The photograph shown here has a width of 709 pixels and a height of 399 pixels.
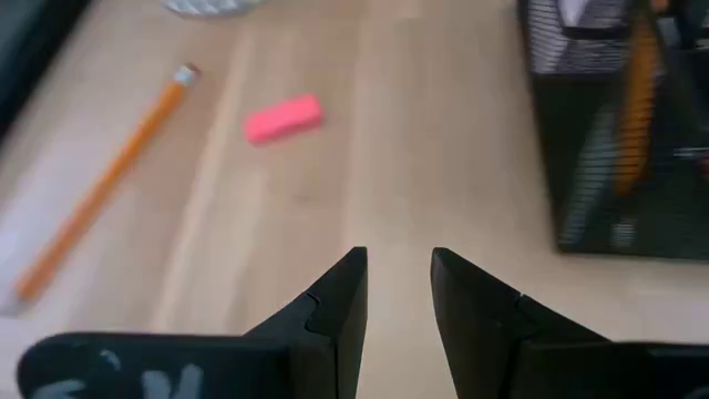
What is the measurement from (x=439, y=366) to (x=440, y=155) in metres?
0.12

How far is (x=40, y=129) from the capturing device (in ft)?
0.82

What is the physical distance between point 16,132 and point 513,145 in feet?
1.10

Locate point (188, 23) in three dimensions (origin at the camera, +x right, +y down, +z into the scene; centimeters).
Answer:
(-14.0, -14.8, 29.4)

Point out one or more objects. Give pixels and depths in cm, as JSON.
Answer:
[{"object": "pink eraser", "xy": [281, 118], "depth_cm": 23.3}]

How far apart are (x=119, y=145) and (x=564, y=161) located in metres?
0.28

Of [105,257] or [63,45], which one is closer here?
[105,257]

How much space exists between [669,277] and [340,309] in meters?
0.19

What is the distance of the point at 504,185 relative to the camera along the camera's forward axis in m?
0.20

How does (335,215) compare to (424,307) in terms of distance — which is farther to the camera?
(335,215)

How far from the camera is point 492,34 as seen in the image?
0.26 meters

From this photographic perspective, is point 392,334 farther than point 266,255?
No

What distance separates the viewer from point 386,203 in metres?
0.20

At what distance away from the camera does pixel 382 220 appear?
200 millimetres

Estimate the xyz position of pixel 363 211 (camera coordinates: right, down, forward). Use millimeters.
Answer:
(3, 4, 203)

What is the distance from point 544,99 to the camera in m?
0.21

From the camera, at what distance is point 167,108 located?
249 mm

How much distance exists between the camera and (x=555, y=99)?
0.21 meters
